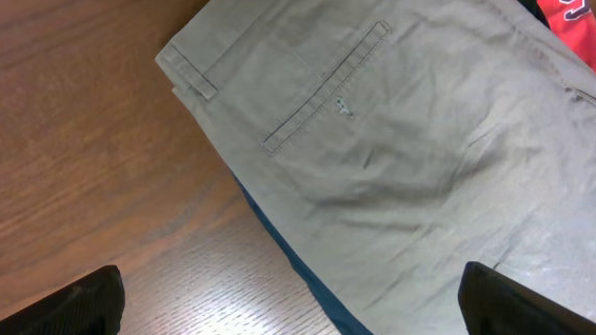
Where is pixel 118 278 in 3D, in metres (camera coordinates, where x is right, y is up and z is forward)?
(-0.050, -0.031, 0.094)

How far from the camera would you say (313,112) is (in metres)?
0.27

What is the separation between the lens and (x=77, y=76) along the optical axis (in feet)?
0.89

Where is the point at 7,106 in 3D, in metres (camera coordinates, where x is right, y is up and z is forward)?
(-0.232, 0.048, 0.264)

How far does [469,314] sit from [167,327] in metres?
0.28

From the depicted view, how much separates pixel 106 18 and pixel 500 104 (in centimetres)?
33.0

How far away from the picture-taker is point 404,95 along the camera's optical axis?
11.07 inches

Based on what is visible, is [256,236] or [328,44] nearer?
[328,44]

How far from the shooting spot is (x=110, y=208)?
0.28m

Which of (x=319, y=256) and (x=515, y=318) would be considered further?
(x=319, y=256)

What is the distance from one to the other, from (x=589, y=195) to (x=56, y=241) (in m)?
0.46

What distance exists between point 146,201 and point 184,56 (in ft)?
0.41

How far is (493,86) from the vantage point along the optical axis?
0.919 feet

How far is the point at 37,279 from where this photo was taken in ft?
0.90

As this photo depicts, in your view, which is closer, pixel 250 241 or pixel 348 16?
pixel 348 16

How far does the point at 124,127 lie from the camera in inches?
10.99

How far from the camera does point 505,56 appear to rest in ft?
0.90

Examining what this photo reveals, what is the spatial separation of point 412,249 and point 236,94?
0.638 feet

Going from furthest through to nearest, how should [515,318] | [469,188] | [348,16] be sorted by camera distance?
[469,188] > [348,16] > [515,318]

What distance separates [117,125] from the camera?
0.913 feet

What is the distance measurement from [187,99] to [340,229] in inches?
6.24

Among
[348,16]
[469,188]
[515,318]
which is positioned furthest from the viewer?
[469,188]

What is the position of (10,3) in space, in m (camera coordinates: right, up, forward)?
(-0.226, 0.129, 0.259)
